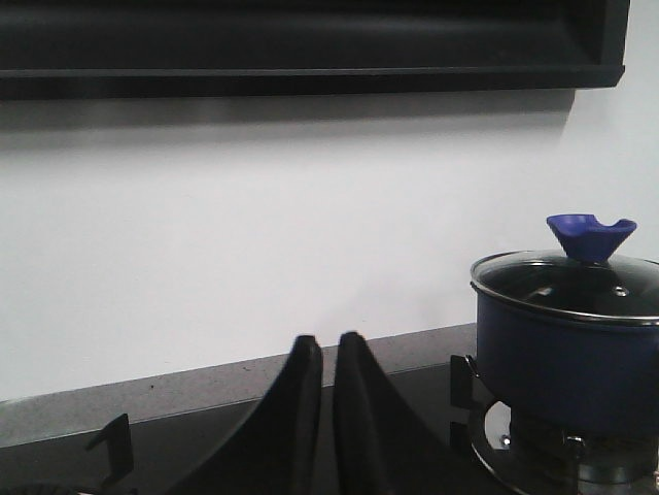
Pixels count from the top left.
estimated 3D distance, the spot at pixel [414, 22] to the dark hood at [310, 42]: 12.1 centimetres
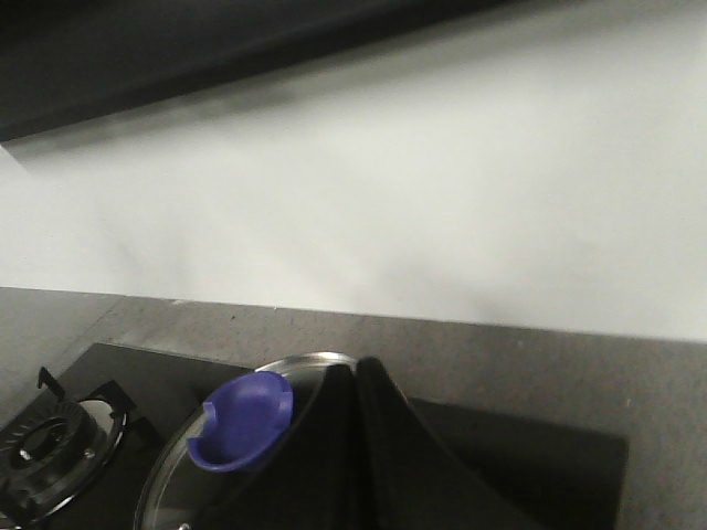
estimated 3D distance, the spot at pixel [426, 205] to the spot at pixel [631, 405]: 23.0 centimetres
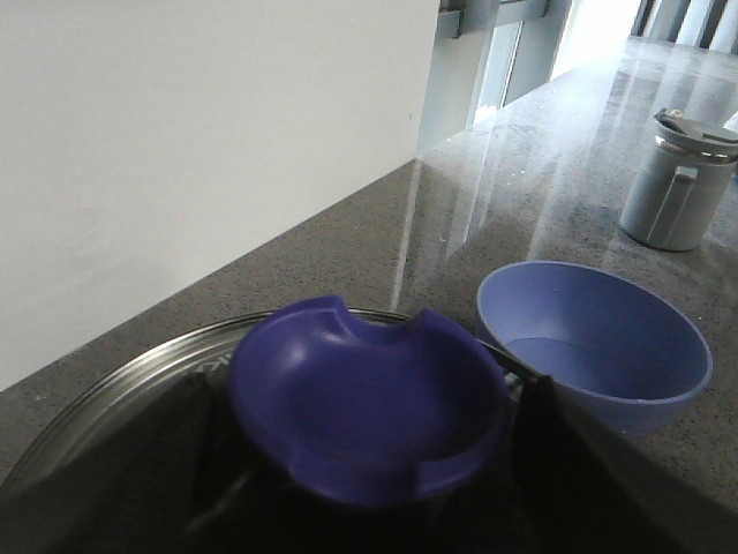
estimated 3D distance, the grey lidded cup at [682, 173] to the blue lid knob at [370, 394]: 55.1 centimetres
